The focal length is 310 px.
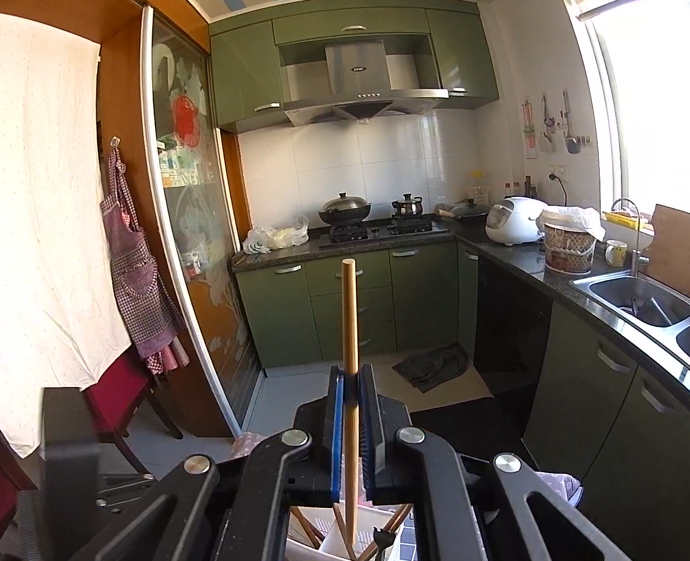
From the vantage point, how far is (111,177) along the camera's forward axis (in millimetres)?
975

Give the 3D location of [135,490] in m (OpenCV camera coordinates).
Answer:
(-0.154, 0.149, 0.148)

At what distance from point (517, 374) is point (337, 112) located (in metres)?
1.764

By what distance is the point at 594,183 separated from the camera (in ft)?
3.472

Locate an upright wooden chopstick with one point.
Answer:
[350, 318]

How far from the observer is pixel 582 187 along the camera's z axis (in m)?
1.152

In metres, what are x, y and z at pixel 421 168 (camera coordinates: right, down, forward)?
(0.539, -0.806, 2.075)

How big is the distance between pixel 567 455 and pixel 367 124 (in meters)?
2.167

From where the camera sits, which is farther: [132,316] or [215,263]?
[215,263]

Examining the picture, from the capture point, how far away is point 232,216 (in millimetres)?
1825

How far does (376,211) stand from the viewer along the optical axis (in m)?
2.154

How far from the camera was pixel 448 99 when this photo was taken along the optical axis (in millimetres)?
1670

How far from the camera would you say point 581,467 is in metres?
0.621

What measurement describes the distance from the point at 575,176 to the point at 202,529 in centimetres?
175.0

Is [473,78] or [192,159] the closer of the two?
[192,159]

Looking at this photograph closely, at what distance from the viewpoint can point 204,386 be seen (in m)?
1.301

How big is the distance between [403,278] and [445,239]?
0.329 m

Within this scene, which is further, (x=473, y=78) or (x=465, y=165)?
(x=465, y=165)
